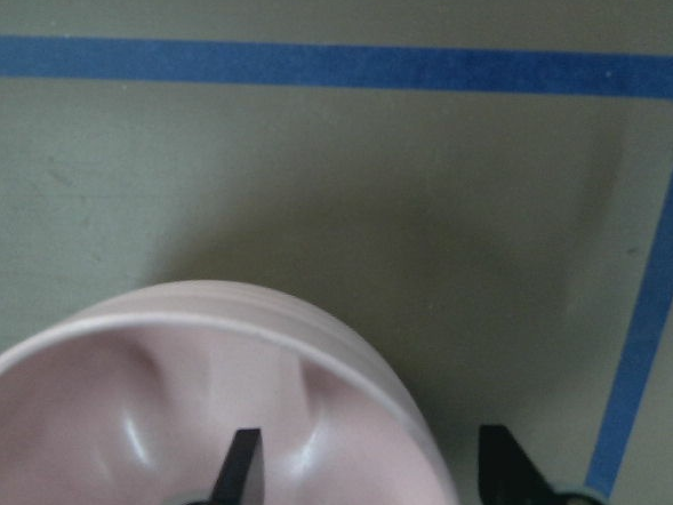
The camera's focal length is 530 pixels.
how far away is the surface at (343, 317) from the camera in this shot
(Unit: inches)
6.2 inches
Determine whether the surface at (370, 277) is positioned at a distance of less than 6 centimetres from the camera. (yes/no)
no
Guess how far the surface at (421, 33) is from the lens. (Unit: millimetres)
129 millimetres
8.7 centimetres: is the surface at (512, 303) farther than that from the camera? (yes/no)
yes
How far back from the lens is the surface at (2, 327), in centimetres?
16.4 centimetres
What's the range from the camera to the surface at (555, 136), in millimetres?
136 millimetres
